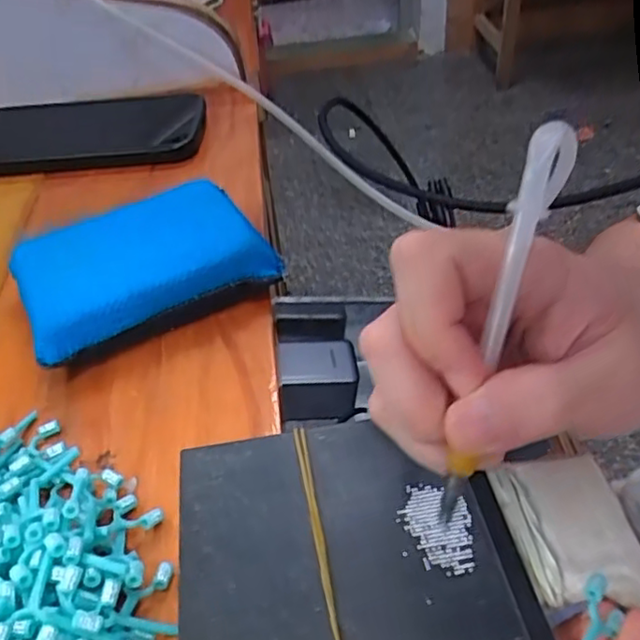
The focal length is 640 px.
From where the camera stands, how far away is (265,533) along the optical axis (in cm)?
21.6

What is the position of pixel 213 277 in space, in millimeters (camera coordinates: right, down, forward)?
(-48, -19, 287)

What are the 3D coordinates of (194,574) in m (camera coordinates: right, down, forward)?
(-0.041, 0.082, 0.207)

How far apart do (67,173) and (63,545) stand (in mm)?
282

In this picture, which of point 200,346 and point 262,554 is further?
point 200,346

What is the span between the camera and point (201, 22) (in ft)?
1.48

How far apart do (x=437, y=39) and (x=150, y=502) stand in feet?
8.27

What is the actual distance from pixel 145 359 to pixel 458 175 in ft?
5.78

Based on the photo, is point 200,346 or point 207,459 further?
point 200,346

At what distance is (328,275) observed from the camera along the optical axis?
67.48 inches

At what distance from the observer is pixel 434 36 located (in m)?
2.42

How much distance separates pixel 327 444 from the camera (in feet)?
0.79

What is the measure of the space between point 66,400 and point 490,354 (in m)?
0.18

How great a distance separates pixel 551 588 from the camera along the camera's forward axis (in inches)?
7.81

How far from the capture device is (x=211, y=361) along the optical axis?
0.28m

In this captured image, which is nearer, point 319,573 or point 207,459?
point 319,573

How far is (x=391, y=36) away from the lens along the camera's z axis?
2.57m

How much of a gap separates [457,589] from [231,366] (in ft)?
0.42

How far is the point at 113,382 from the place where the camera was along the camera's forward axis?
0.904ft

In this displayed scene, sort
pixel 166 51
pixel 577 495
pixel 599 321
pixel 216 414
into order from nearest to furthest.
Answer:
pixel 599 321 → pixel 577 495 → pixel 216 414 → pixel 166 51

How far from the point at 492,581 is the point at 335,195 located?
1712 millimetres

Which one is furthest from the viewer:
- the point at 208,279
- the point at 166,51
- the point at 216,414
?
the point at 166,51

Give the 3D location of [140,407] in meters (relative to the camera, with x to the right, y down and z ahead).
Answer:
(-0.074, 0.036, 0.263)
